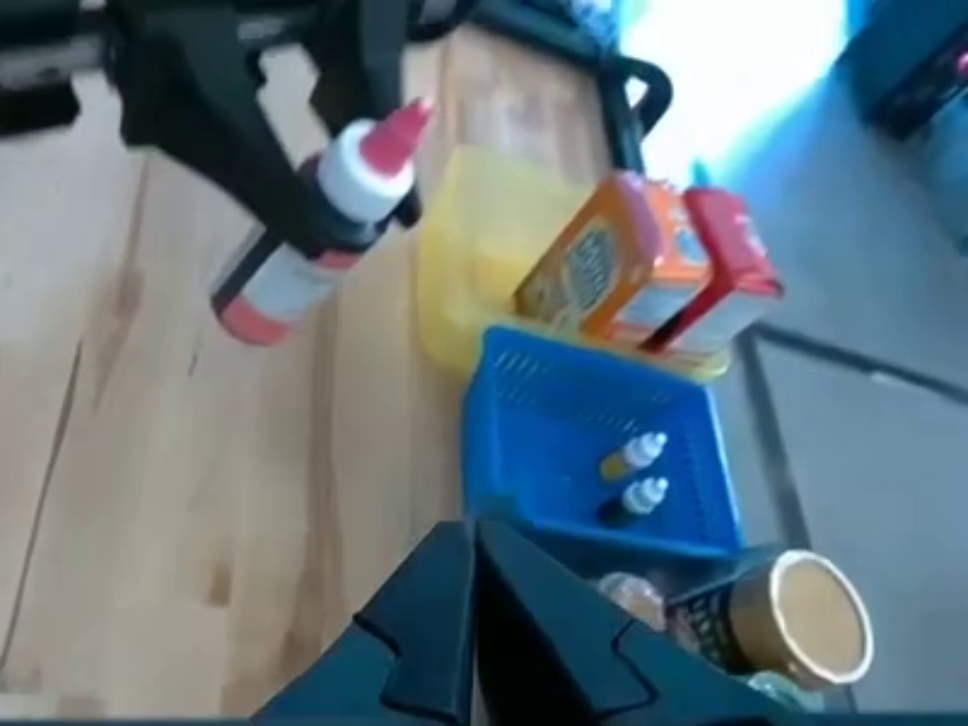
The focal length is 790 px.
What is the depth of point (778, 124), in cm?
278.4
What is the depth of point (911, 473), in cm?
211.6
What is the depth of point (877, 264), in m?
2.588
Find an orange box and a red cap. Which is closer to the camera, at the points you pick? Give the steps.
Orange box: pixel (619, 276), depth ≈ 42.1 cm
Red cap: pixel (387, 148), depth ≈ 23.6 cm
Comparison: 23.6 < 42.1
Closer to the camera: red cap
